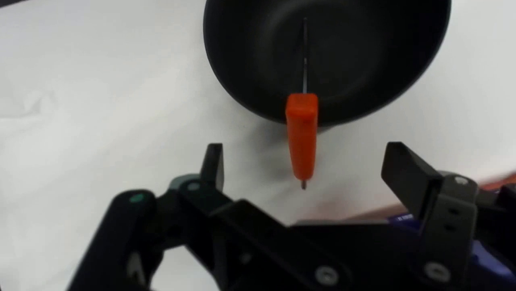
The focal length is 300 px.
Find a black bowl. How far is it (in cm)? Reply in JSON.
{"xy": [375, 39], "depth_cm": 28.1}
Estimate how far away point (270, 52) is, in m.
0.303
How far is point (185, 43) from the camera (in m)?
0.337
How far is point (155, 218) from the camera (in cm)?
10.3
